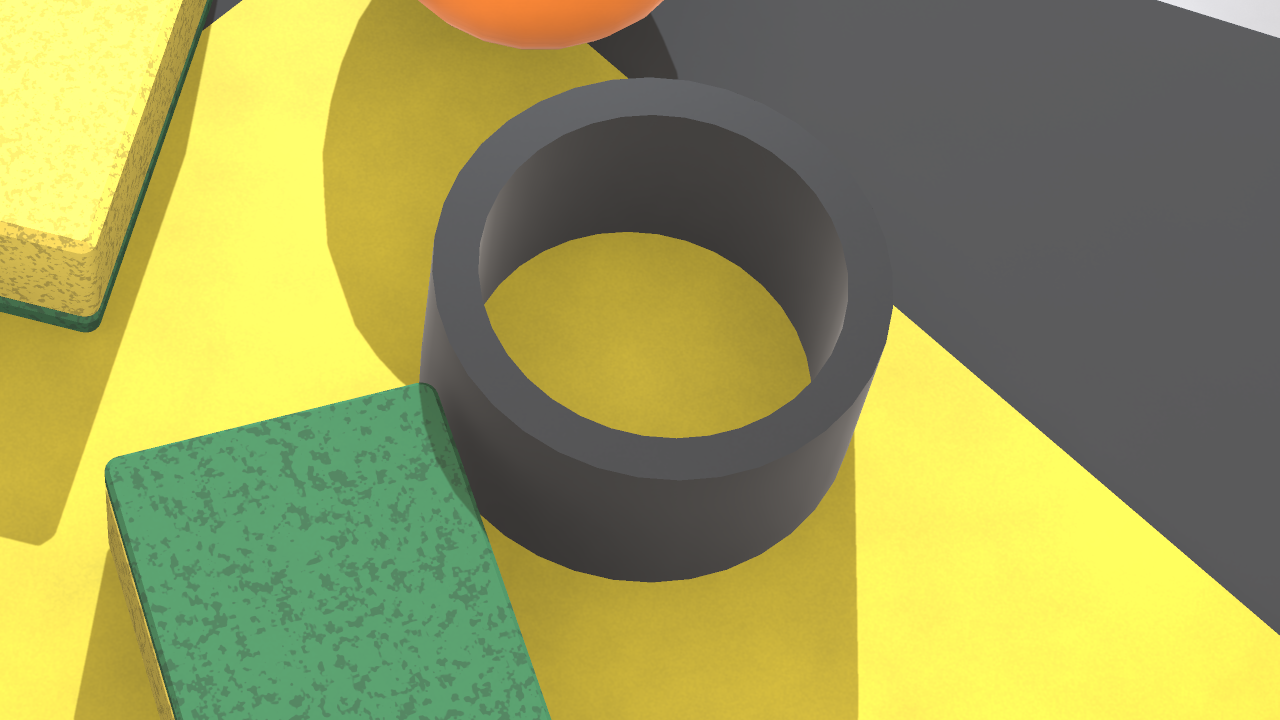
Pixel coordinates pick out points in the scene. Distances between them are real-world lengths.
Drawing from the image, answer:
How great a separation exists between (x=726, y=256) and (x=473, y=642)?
128 millimetres

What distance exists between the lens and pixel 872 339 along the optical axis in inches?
27.27

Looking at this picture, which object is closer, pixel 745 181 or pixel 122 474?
pixel 122 474

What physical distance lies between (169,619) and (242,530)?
2.4 centimetres

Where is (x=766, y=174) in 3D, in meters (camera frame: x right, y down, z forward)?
(0.027, -0.039, 0.719)

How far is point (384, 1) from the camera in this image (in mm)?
777

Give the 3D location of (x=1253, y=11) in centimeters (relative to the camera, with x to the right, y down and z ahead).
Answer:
(32.7, -18.6, 181.7)

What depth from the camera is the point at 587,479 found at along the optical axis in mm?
677

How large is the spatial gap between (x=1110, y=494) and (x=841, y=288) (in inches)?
3.16

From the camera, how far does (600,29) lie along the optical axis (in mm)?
745

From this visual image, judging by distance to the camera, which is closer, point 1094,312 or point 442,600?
point 442,600

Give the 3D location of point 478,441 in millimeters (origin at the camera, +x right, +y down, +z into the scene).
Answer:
(-33, 17, 694)

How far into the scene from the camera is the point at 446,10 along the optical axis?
2.437ft

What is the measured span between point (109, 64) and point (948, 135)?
0.632 ft

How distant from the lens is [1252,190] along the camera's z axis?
30.76 inches

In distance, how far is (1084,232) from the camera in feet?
2.53

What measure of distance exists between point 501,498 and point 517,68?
11.7 cm

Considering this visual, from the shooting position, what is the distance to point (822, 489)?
2.358 ft

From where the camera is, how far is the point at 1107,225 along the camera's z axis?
0.77 metres

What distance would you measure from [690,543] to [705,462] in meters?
0.03
